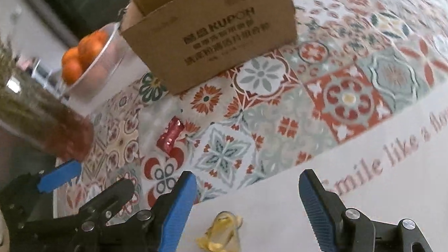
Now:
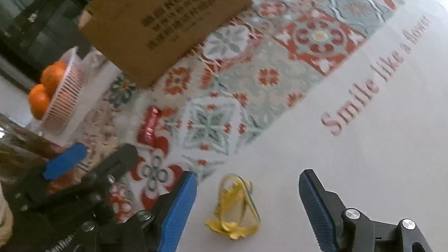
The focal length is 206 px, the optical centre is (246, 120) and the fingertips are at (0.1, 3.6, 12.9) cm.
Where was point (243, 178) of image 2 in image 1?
[237, 215]
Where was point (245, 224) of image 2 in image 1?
[227, 248]
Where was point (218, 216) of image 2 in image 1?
[208, 235]
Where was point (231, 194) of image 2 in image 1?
[223, 223]
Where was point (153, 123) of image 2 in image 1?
[174, 135]
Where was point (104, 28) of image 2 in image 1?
[145, 36]
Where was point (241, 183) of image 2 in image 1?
[233, 219]
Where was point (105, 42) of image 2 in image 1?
[144, 48]
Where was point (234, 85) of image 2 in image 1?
[255, 124]
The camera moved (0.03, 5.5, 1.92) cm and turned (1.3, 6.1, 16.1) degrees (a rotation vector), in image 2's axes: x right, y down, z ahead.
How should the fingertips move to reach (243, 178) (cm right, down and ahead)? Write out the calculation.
In image 1: (237, 215)
Lens distortion: too large to triangulate
Estimated depth: about 20.0 cm
Right of the camera: about -0.3 cm
Down from the camera: about 5.8 cm
Offset = (right, down, depth) - fingertips = (-0.3, 5.8, 20.0) - (0.1, 3.6, 12.9) = (-0.4, 2.2, 7.1) cm
If I closed now, would that point be between the fingertips? no
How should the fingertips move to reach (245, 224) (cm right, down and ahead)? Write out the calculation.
In image 1: (227, 248)
Lens distortion: too large to triangulate
Estimated depth: about 17.4 cm
Right of the camera: about -0.1 cm
Down from the camera: about 9.6 cm
Offset = (right, down, depth) - fingertips = (-0.1, 9.6, 17.4) - (0.1, 3.6, 12.9) = (-0.2, 6.0, 4.5) cm
If I closed now, would that point be between the fingertips? no
